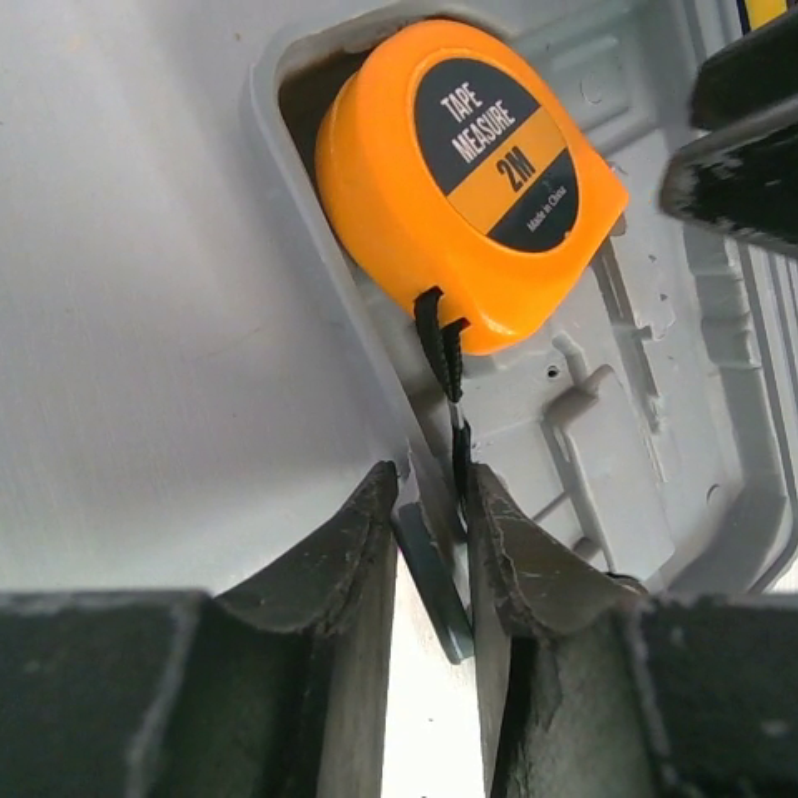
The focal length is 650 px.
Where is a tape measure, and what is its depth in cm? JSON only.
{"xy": [463, 187], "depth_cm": 12.0}
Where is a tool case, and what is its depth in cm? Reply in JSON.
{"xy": [153, 353], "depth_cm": 12.8}
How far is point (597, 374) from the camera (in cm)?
17.1
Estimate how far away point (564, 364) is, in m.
0.168
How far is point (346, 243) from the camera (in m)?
0.126
